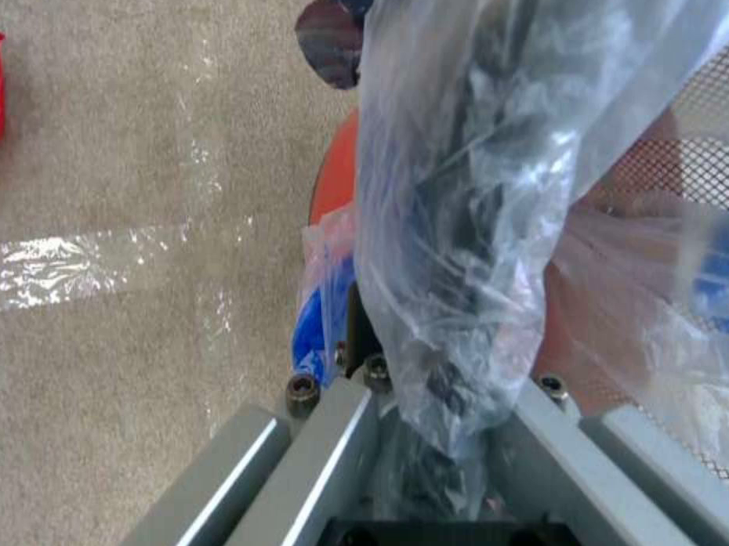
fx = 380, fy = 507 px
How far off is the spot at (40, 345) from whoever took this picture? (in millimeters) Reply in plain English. Relative to the camera, the spot at (40, 345) sits at a depth of 325 mm.
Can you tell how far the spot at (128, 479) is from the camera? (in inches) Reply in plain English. The spot at (128, 479) lies at roughly 13.8 in from the camera.
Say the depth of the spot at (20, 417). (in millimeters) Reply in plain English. The z-distance from the camera to the spot at (20, 417) is 321 mm.
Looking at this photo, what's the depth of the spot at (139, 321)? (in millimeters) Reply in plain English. The depth of the spot at (139, 321) is 351 mm.
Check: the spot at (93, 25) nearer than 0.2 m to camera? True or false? False
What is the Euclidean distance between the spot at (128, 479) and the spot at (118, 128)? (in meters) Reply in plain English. The vector from the spot at (128, 479) to the spot at (118, 128) has a length of 0.242 m.
